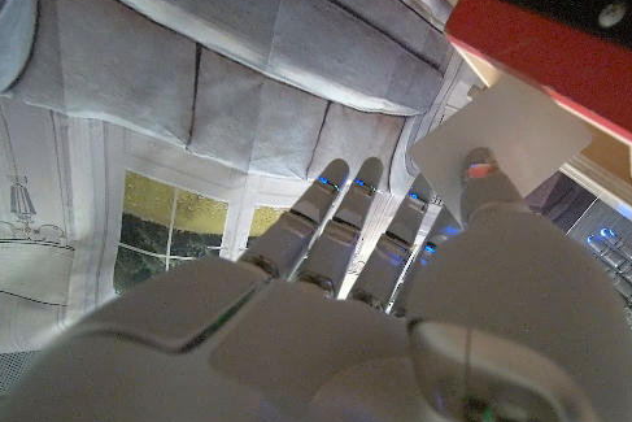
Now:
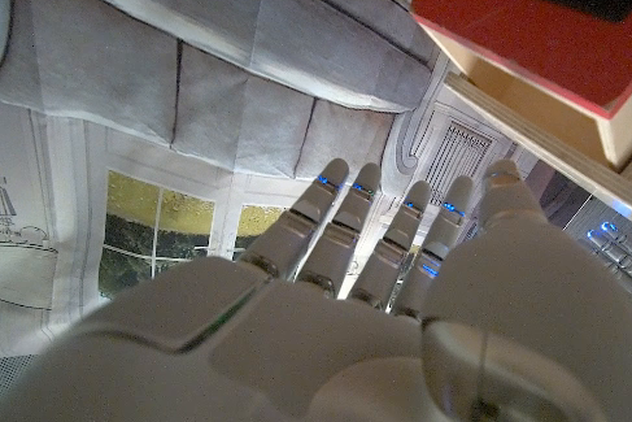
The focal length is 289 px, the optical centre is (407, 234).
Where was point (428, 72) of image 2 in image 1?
[440, 76]
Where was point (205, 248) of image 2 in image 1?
[218, 247]
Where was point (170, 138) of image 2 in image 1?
[187, 139]
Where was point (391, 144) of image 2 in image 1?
[401, 147]
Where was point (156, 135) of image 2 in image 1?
[173, 136]
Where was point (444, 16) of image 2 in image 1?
[480, 39]
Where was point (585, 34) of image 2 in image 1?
[624, 67]
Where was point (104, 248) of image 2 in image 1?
[120, 246]
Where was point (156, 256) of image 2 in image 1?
[170, 255]
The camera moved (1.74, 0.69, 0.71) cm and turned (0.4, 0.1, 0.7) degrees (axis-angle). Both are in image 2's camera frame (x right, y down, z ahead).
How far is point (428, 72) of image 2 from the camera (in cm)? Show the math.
Match in image 1: (440, 76)
Lens distortion: small, but non-square pixels can throw off triangulation
Depth by eye: about 56.0 cm
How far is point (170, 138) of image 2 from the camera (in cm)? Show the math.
Match in image 1: (187, 139)
Lens distortion: small, but non-square pixels can throw off triangulation
Depth by eye: about 44.8 cm
